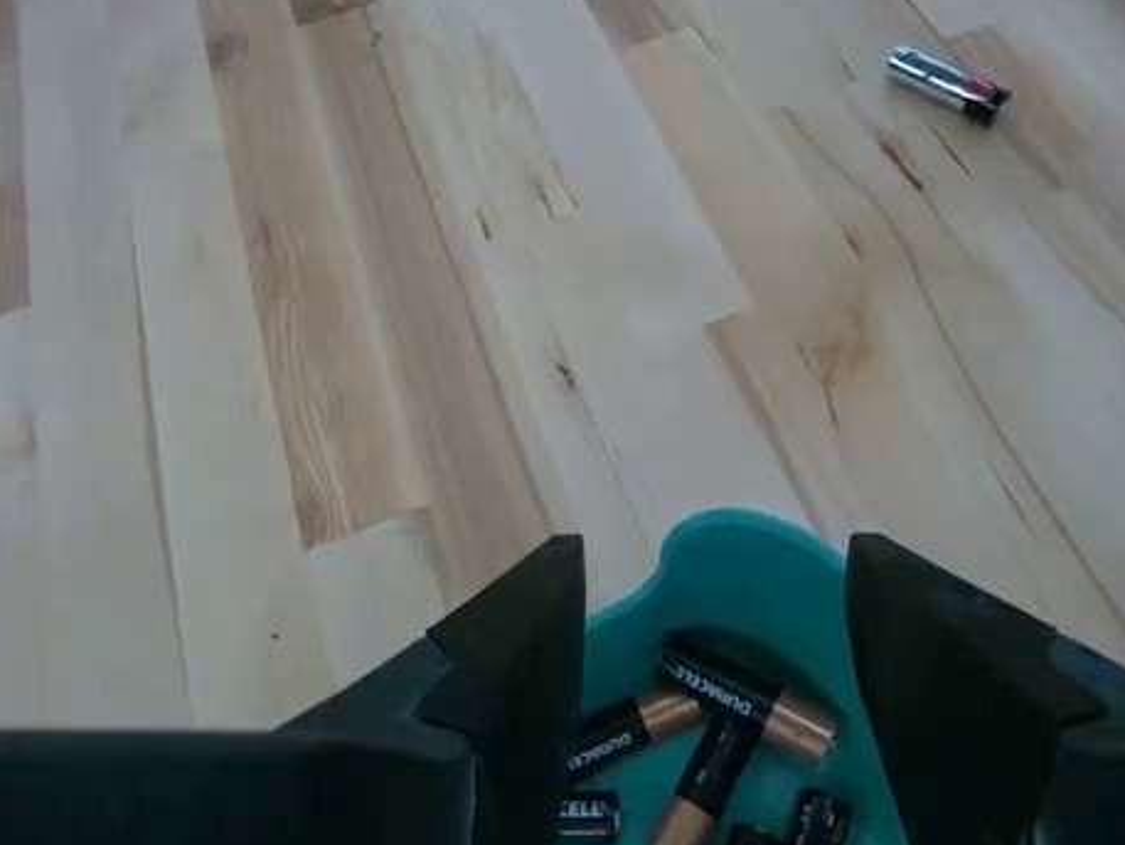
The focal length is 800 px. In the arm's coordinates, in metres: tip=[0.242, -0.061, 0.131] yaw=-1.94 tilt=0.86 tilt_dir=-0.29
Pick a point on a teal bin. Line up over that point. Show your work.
Teal bin: pixel (734, 553)
Going straight down, the gripper lands at: (713, 717)
Offset right in the picture ≈ 0.005 m
Offset up in the picture ≈ 0.028 m
Picture right, in the arm's axes = (cos(yaw), sin(yaw)) = (cos(-1.94), sin(-1.94)) = (-0.361, -0.933)
Picture up, in the arm's axes = (-sin(yaw), cos(yaw)) = (0.933, -0.361)
Move = offset right · picture right + offset up · picture up = 0.005 · (-0.361, -0.933) + 0.028 · (0.933, -0.361) = (0.024, -0.015) m
Goal = tip + move = (0.242, -0.061) + (0.024, -0.015) = (0.266, -0.076) m
Length of the move = √(0.024² + (-0.015)²) = 0.028 m
Already lined up (within 0.02 m)? 0.028 ≥ 0.02, so no
